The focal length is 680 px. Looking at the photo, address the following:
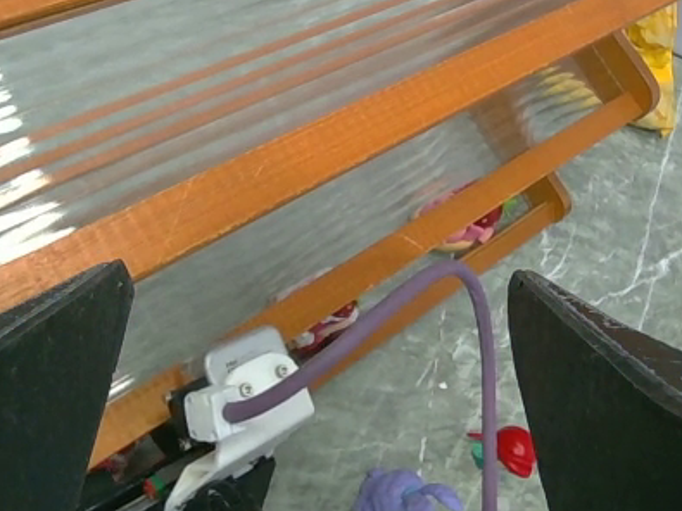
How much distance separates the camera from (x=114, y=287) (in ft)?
0.465

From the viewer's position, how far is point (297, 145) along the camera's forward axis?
8.67 inches

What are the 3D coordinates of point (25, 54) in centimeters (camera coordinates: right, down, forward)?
(-9.7, -6.1, 20.1)

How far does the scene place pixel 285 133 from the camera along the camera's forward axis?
0.722ft

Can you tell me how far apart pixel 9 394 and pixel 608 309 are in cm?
60.3

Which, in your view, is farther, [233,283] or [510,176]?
[233,283]

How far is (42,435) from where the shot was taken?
0.362ft

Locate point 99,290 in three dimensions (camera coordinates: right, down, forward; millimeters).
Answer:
(-47, 7, 132)

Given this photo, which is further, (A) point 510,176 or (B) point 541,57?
(A) point 510,176

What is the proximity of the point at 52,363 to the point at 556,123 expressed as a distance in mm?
431

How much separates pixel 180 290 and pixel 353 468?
17.8 centimetres

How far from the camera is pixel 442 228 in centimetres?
39.4

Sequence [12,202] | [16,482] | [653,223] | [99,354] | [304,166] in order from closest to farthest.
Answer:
[16,482]
[99,354]
[12,202]
[304,166]
[653,223]

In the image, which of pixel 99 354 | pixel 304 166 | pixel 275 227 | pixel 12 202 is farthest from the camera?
pixel 275 227

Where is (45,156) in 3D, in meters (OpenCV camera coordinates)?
(-0.089, -0.030, 0.202)

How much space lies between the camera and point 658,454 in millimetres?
79

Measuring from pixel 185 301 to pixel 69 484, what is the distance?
0.360 m

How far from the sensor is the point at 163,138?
0.718 feet

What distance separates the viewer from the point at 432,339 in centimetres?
55.1

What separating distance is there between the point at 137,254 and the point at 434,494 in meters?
0.307

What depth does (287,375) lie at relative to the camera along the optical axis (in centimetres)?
29.2

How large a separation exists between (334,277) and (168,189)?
17.0 centimetres
